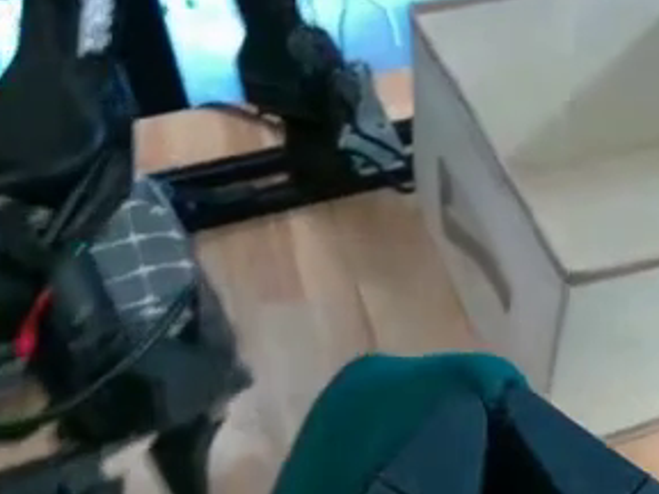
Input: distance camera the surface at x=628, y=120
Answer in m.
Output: ~0.680 m.
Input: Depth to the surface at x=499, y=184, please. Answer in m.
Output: ~0.447 m.
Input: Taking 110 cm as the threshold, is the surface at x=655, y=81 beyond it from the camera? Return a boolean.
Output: False
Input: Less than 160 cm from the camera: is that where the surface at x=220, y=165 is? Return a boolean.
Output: True
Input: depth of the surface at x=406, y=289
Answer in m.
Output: ~0.651 m.
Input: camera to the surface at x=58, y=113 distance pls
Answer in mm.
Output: ~396 mm.
